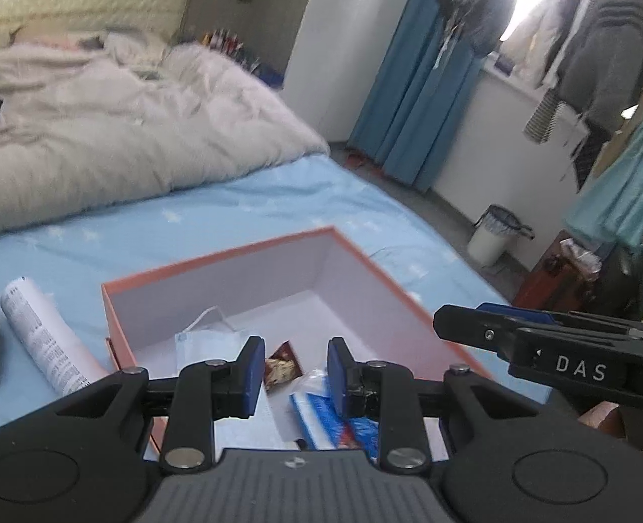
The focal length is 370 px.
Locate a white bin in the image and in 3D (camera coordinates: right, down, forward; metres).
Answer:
[494, 235], at (0.951, -0.141, 1.916)

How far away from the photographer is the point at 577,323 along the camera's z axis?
185 mm

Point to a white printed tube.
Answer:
[42, 335]

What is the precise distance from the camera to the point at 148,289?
13.71 inches

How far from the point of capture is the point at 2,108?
1.739ft

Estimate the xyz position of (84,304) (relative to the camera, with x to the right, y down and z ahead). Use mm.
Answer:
(-297, 55, 405)

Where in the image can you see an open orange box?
(218, 257)

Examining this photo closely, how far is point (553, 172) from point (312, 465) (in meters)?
2.21

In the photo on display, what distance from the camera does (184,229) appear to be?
0.57 metres

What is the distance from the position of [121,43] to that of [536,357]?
51.24 inches

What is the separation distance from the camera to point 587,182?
41.32 inches

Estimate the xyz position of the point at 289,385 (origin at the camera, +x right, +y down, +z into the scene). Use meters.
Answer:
(-0.036, 0.148, 0.431)

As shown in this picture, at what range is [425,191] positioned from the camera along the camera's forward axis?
233.6cm

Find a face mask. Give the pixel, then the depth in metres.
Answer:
(208, 340), 0.397 metres

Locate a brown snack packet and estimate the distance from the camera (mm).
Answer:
[283,368], 408 mm

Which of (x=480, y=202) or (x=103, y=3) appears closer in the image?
(x=103, y=3)

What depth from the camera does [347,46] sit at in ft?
6.03

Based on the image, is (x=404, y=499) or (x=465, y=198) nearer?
(x=404, y=499)

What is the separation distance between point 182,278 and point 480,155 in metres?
2.12

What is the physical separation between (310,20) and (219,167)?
133.6 centimetres

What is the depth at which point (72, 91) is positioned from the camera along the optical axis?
64.7cm

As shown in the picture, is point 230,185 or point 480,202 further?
point 480,202
